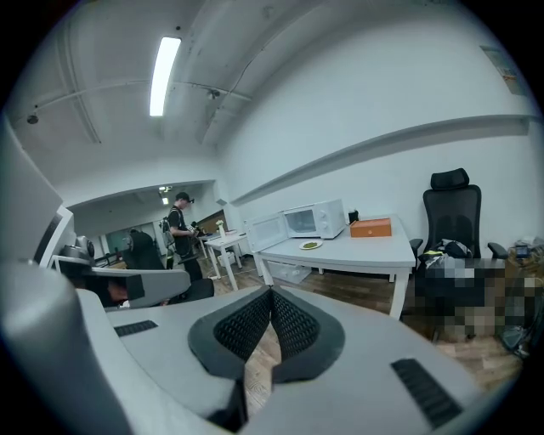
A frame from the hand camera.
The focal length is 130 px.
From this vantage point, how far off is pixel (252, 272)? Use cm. ~235.4 cm.
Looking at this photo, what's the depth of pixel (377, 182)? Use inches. ~41.7 in.
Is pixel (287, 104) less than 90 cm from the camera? No.
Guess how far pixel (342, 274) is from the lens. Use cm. ~154.6 cm.
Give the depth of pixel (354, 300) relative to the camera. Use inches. ~41.6 in.
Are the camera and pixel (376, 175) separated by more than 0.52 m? Yes.
